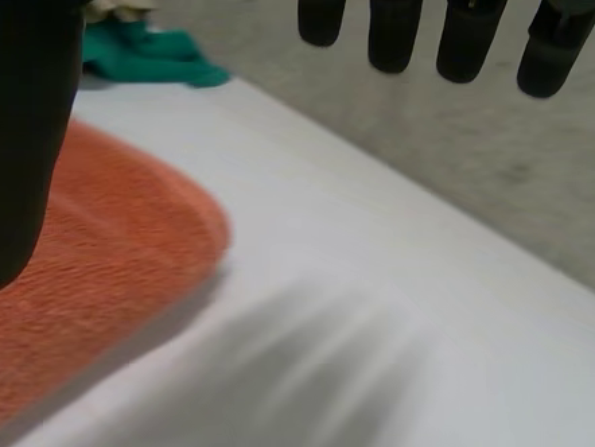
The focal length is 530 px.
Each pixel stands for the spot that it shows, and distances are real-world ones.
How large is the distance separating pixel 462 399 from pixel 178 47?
0.533 m

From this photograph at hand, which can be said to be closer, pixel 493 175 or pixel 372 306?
pixel 372 306

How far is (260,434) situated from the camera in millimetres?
210

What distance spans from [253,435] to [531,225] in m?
0.508

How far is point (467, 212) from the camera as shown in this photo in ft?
2.129

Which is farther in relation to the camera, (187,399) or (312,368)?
(312,368)

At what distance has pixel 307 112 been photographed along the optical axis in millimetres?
731

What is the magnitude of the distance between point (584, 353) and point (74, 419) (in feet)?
1.287

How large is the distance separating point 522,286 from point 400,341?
239 mm

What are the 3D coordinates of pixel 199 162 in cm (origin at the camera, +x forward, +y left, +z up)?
(42.4, 7.7, 4.8)

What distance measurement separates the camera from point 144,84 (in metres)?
0.539

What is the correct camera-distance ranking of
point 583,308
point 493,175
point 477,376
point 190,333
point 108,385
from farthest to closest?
point 493,175, point 583,308, point 477,376, point 190,333, point 108,385

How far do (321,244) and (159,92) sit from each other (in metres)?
0.262

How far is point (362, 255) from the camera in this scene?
400 millimetres

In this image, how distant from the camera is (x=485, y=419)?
0.282 meters

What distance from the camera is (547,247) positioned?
61.3 centimetres

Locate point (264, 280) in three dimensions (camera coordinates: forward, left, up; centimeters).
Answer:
(31.1, 1.9, -3.4)

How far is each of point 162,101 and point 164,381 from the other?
14.16 inches

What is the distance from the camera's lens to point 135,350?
22.2 centimetres

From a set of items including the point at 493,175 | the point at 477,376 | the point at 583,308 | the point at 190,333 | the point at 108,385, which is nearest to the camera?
the point at 108,385

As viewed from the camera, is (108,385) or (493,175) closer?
(108,385)

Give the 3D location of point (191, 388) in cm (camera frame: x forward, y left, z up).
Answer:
(21.6, 4.4, -6.8)

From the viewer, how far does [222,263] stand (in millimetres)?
309
